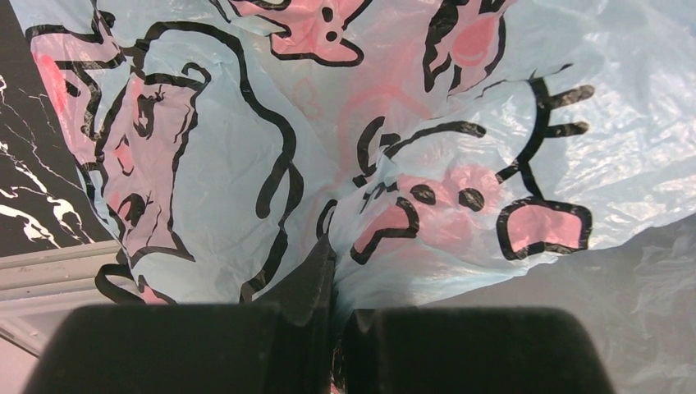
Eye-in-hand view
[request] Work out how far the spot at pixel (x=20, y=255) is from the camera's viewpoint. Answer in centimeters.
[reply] Around 32.1 centimeters
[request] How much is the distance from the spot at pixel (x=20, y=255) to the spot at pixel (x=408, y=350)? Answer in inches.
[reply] Around 16.5 inches
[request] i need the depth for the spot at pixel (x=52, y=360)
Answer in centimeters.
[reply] Around 3.1 centimeters
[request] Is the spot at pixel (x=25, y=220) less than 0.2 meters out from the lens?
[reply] No
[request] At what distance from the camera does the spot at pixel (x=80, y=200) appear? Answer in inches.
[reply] Around 10.9 inches
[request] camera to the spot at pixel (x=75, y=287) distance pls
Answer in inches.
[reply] Around 14.0 inches
